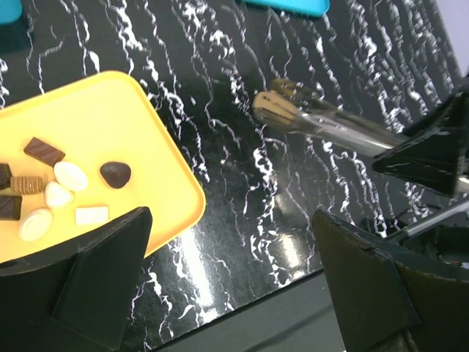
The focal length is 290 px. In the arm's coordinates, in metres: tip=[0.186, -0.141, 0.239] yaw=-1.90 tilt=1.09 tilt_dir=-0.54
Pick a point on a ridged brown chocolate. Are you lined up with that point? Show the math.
Ridged brown chocolate: at (23, 185)
Spot straight below the gripper: (167, 224)
Offset right in the picture ≈ -0.154 m
Offset up in the picture ≈ 0.037 m
Picture right, in the arm's axes = (cos(yaw), sin(yaw)) = (cos(-1.90), sin(-1.90)) = (-0.323, -0.946)
Picture up, in the arm's axes = (-sin(yaw), cos(yaw)) = (0.946, -0.323)
Move = offset right * picture right + offset up * picture up = -0.154 * (-0.323, -0.946) + 0.037 * (0.946, -0.323) = (0.085, 0.134) m
Target = tip + move = (0.186, -0.141) + (0.085, 0.134) = (0.271, -0.007) m
Length of the move = sqrt(0.085^2 + 0.134^2) = 0.159 m
Lined up (within 0.02 m)? 0.159 >= 0.02, so no
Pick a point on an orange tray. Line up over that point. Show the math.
Orange tray: at (100, 119)
Spot straight below the gripper: (167, 224)
Offset right in the picture ≈ -0.090 m
Offset up in the picture ≈ 0.127 m
Picture right, in the arm's axes = (cos(yaw), sin(yaw)) = (cos(-1.90), sin(-1.90)) = (-0.323, -0.946)
Picture up, in the arm's axes = (-sin(yaw), cos(yaw)) = (0.946, -0.323)
Move = offset right * picture right + offset up * picture up = -0.090 * (-0.323, -0.946) + 0.127 * (0.946, -0.323) = (0.149, 0.044) m
Target = tip + move = (0.186, -0.141) + (0.149, 0.044) = (0.335, -0.097) m
Length of the move = sqrt(0.149^2 + 0.044^2) = 0.155 m
Lined up before moving (within 0.02 m)? 0.155 >= 0.02, so no
